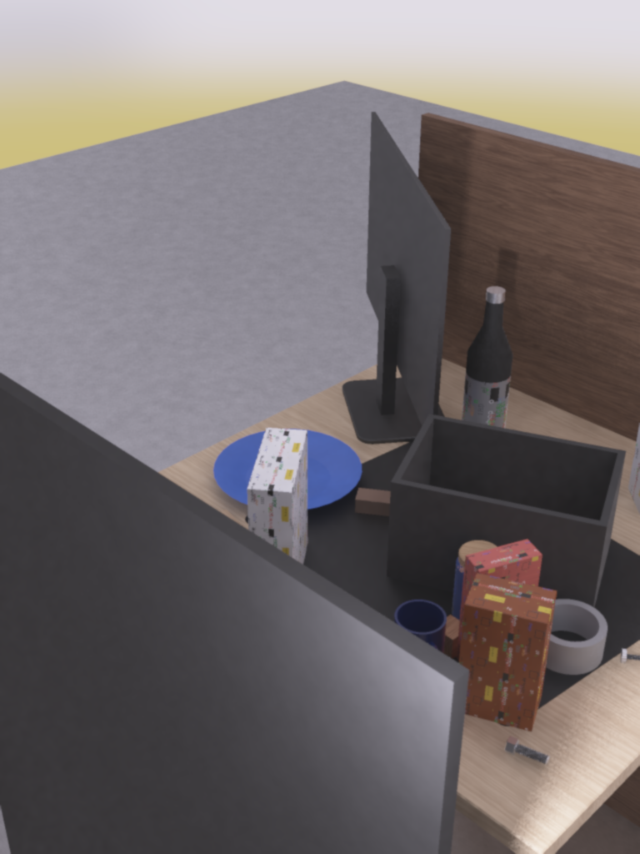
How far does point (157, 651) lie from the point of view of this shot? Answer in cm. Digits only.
126
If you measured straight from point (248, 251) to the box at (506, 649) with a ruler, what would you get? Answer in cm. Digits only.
385
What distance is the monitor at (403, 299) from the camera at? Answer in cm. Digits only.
189
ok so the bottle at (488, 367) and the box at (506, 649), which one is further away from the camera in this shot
bottle
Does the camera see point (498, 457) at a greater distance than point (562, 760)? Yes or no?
Yes
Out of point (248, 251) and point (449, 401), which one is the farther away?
point (248, 251)
